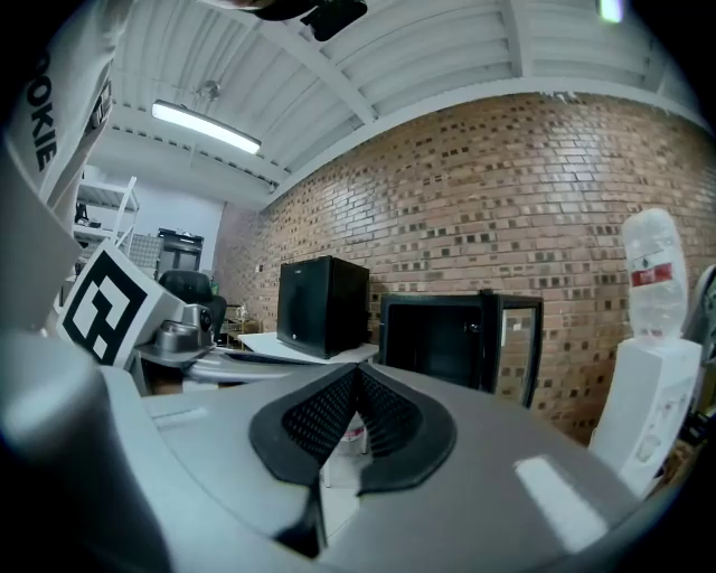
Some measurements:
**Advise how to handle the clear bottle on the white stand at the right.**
Keep it upright and support it firmly with both hands if it has to be lifted off the stand.

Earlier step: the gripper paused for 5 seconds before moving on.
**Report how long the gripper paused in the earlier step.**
The gripper paused for 5 seconds.

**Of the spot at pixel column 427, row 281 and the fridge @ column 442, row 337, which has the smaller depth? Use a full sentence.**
From the camera's viewpoint, the closer of the spot at pixel column 427, row 281 and the fridge @ column 442, row 337 is the fridge @ column 442, row 337.

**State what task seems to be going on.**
Unclear; the gripper appears empty.

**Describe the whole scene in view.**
A gripper with dark, textured fingertips is in the foreground of a workshop-like room with a brick wall and a white ribbed ceiling. Two dark, boxy appliances stand near the wall, and a white stand with a clear bottle on top is at the right. At the left there is a black-and-white marker, with a dark chair and white metal shelving behind it.

